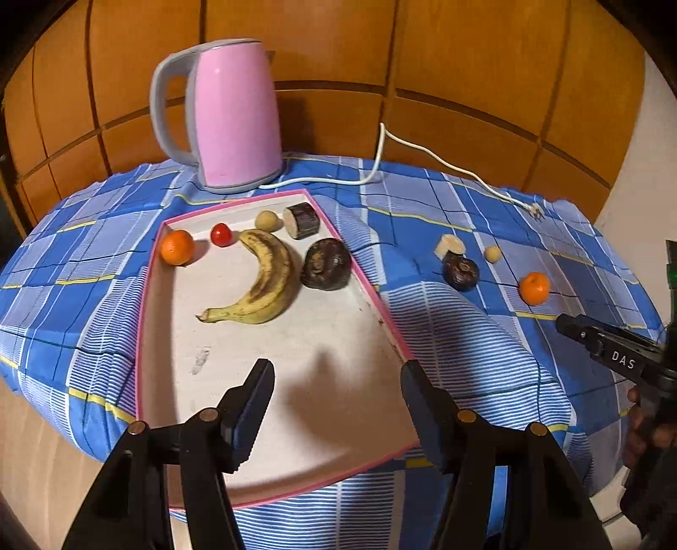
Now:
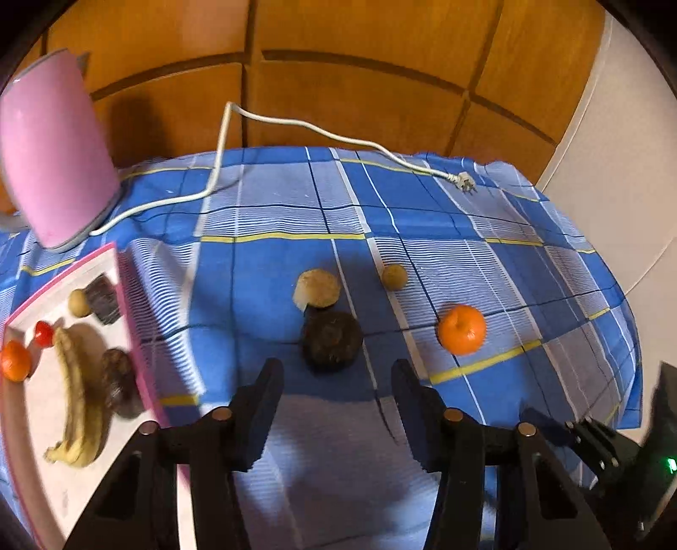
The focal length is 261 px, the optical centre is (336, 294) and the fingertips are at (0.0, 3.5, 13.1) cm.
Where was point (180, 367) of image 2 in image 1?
[366, 269]
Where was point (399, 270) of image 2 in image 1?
[495, 251]
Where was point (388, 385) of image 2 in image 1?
[492, 308]
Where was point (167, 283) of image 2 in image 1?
[356, 221]
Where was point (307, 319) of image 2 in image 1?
[448, 259]
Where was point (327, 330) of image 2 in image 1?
[462, 264]
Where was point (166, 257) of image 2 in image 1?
[346, 210]
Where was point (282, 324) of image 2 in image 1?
[430, 263]
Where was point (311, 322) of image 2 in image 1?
[452, 259]
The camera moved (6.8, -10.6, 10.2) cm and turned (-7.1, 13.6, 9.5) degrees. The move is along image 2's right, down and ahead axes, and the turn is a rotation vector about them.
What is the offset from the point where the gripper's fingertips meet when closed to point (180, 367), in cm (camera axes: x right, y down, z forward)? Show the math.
Match in image 1: (366, 269)
Lens distortion: too large to triangulate
Estimated depth ≈ 15.0 cm
Right of the camera ≈ -10.7 cm
Down from the camera ≈ 5.0 cm
Offset = (right, down, depth) − fingertips = (-10.7, 5.0, 15.0) − (0.0, 3.5, 13.1) = (-10.7, 1.5, 1.9) cm
If I closed now, would that point be between the fingertips? no
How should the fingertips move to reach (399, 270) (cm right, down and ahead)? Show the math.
Match in image 1: (495, 251)
Lens distortion: too large to triangulate
Estimated depth ≈ 22.0 cm
Right of the camera ≈ 5.5 cm
Down from the camera ≈ -2.1 cm
Offset = (right, down, depth) − fingertips = (5.5, -2.1, 22.0) − (0.0, 3.5, 13.1) = (5.5, -5.6, 8.9) cm
If I closed now, would that point be between the fingertips? no
